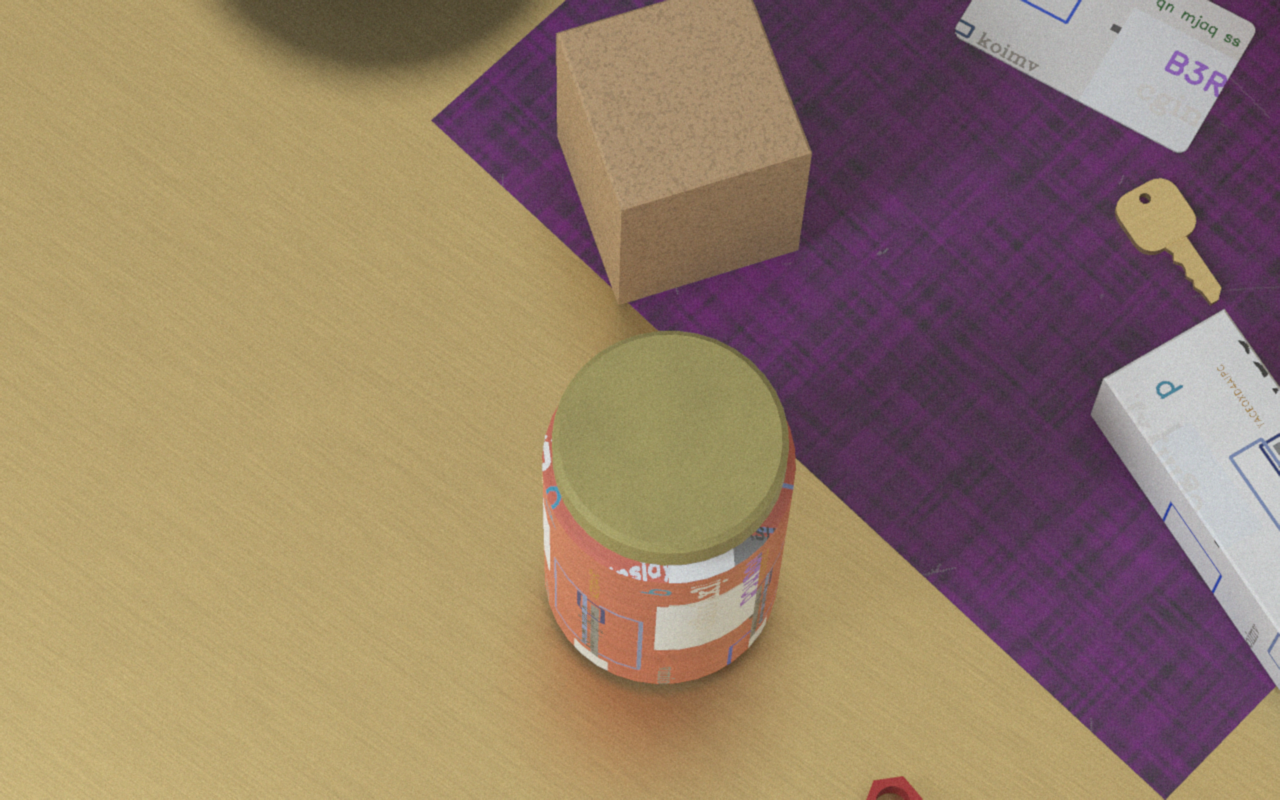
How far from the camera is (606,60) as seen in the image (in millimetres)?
1175

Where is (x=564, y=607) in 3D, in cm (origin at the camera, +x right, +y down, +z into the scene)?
(-2.3, 6.3, 115.9)

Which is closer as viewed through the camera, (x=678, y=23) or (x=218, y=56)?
(x=678, y=23)

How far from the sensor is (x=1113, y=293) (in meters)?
1.234

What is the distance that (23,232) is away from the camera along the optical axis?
4.054 feet

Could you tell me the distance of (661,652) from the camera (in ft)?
3.768

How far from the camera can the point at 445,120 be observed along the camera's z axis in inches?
49.28

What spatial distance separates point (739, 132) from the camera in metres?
1.167

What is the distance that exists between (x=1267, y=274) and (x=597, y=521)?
28.1 centimetres

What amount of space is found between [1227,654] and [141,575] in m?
0.339

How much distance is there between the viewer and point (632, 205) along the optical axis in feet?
3.800

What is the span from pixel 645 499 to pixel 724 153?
13.9 centimetres

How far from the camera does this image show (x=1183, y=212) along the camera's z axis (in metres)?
1.241

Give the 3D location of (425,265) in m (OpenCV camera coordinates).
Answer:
(-0.069, -0.043, 1.234)

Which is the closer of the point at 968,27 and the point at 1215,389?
the point at 1215,389

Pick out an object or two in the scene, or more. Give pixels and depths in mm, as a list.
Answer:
- jar (666,506): 1073 mm
- box (681,142): 1165 mm

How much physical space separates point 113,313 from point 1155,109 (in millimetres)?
345
